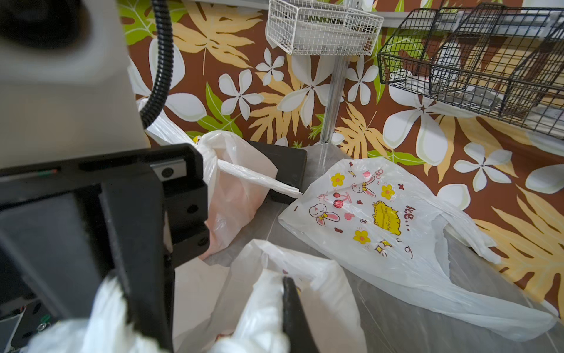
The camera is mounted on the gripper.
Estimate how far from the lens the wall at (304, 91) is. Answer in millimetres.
About 715 mm.
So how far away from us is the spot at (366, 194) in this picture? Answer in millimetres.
About 548 mm.
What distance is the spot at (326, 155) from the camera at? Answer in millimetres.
About 732 mm.
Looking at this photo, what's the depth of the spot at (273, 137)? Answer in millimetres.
About 761 mm.
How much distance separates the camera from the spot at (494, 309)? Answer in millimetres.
About 313 mm.
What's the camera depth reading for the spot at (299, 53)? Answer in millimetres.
About 470 mm.
